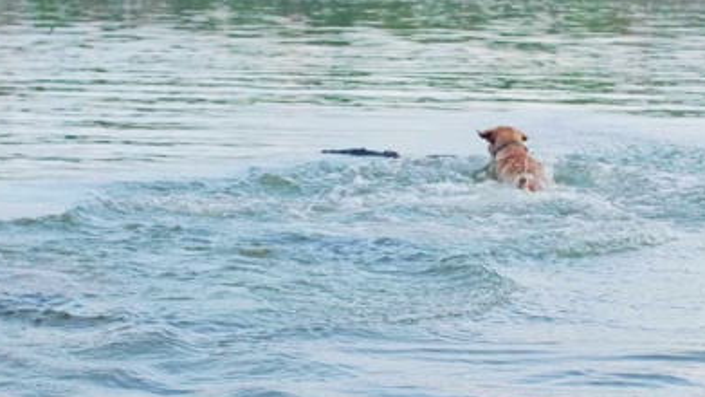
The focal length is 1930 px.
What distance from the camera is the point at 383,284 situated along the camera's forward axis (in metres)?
11.2

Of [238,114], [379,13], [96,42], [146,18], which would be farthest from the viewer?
[379,13]

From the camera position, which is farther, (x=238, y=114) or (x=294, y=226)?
(x=238, y=114)

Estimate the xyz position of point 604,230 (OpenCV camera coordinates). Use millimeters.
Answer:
(1749, 219, 13327)

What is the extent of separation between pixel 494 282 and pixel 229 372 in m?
2.71

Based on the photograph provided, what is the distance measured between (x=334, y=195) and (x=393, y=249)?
9.01 feet

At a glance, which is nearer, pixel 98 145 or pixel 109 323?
pixel 109 323

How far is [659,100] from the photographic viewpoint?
29.1m

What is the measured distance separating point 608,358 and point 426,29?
48.2 m

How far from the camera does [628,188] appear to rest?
53.1 feet

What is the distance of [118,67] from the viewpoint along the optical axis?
3375 centimetres

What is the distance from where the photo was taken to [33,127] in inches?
867

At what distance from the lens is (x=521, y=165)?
15.5 metres

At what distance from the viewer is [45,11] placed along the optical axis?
65.3 metres

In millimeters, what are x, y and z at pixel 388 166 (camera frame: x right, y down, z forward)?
(314, -275, 16797)

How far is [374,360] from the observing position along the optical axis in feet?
30.6

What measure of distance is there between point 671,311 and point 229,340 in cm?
265

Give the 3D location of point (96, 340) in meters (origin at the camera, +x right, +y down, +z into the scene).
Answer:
(-1.25, 0.69, 9.47)

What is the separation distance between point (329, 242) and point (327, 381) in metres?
3.73

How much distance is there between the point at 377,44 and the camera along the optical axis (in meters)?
46.1

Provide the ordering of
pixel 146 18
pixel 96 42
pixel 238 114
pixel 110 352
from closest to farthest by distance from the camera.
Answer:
pixel 110 352 < pixel 238 114 < pixel 96 42 < pixel 146 18

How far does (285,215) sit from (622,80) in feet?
68.1

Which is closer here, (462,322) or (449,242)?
(462,322)
